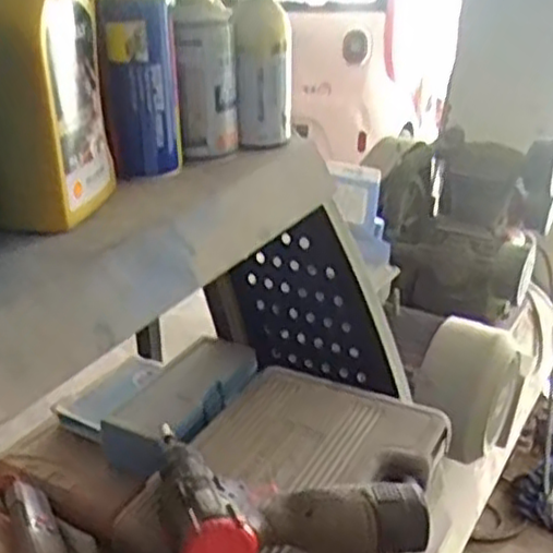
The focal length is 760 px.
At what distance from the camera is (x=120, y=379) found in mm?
900

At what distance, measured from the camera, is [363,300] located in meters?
0.820

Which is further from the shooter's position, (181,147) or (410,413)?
(410,413)

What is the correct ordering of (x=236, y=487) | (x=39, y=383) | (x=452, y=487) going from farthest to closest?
(x=452, y=487) > (x=236, y=487) > (x=39, y=383)

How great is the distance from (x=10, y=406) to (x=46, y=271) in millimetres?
93

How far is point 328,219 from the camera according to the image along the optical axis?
801 mm

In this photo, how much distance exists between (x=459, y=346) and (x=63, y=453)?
70.7 centimetres

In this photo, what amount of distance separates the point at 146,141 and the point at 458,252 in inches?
43.11

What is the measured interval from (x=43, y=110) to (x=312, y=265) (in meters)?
0.407

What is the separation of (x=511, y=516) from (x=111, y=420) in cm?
152.2

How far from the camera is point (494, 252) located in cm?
157.4

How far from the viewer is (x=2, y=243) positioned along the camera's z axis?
53.4cm

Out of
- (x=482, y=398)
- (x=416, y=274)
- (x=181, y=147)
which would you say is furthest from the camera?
(x=416, y=274)

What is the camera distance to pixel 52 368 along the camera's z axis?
452 mm

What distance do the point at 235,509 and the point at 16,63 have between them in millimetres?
346

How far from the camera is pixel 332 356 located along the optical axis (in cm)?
87.7

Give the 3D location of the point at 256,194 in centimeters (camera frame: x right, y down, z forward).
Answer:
(-1.7, -6.9, 65.5)

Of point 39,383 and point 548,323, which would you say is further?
point 548,323

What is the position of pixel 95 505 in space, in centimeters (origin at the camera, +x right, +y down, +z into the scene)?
(-18.3, 23.1, 74.5)

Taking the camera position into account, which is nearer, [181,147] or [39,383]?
[39,383]

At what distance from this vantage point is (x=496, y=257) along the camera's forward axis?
5.217 feet

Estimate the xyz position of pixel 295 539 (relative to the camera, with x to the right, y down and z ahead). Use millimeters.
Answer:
(14, 200, 570)

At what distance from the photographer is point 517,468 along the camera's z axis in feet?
7.015
